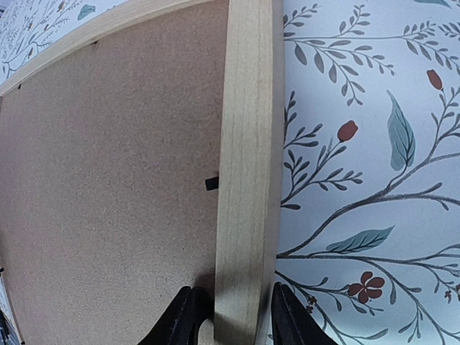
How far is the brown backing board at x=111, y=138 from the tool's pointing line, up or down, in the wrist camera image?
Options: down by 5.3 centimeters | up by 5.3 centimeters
up by 5.3 centimeters

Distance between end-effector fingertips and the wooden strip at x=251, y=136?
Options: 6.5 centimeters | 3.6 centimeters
6.5 centimeters

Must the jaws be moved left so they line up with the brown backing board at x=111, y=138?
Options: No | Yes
Yes

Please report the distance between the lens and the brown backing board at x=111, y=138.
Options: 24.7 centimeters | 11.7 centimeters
11.7 centimeters

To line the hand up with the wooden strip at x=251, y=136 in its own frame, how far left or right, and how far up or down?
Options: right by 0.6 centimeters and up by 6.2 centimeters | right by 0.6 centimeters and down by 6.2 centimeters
right by 0.6 centimeters and up by 6.2 centimeters

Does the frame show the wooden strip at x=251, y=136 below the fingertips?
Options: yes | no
no

